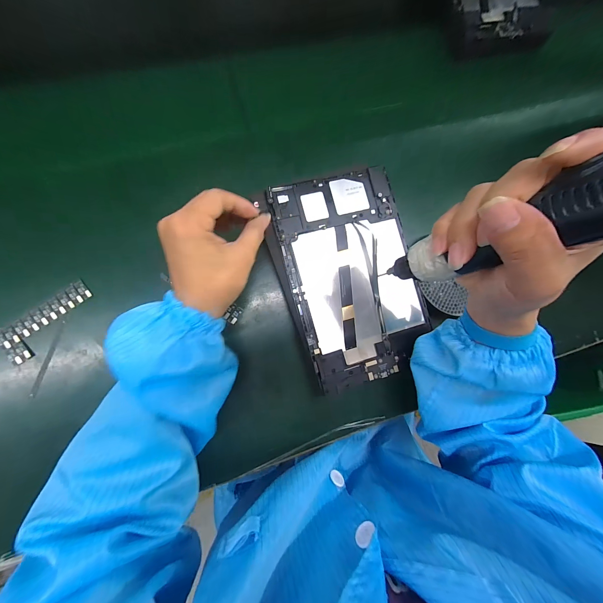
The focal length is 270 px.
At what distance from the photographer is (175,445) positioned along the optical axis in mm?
232

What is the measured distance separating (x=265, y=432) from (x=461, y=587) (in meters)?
0.206

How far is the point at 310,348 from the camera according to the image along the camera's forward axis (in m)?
0.298

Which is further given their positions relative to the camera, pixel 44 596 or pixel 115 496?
pixel 115 496

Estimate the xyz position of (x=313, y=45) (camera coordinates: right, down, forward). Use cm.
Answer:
(1.6, -33.8, 35.5)

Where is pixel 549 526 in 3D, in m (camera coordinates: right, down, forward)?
(0.196, 0.178, 0.212)

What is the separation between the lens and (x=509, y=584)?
0.180m

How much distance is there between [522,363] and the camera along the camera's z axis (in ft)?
0.712

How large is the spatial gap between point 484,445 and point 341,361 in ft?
0.556

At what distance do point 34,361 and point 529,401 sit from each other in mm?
492

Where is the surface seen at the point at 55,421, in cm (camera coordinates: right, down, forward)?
(-25.3, 12.3, 27.6)

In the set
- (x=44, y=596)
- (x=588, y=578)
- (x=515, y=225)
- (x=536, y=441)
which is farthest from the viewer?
(x=536, y=441)

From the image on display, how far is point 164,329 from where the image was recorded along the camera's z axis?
210mm

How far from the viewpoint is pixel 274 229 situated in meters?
0.301

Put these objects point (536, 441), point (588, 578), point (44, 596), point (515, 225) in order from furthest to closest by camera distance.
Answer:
point (536, 441), point (588, 578), point (44, 596), point (515, 225)

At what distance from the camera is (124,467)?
20.8 cm

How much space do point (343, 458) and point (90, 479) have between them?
0.278 meters

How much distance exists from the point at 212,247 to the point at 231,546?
0.738ft

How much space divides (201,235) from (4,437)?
301mm

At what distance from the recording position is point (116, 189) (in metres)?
0.304

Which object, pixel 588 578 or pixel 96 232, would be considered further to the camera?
pixel 96 232

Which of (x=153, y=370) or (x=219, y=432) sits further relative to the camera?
(x=219, y=432)

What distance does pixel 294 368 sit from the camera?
0.328 metres
